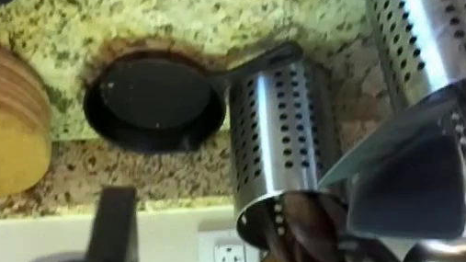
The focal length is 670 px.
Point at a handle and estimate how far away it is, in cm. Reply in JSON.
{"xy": [284, 53], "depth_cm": 70.7}
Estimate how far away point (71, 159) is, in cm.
82.1
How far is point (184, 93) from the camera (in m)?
0.754
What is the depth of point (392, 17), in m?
0.587
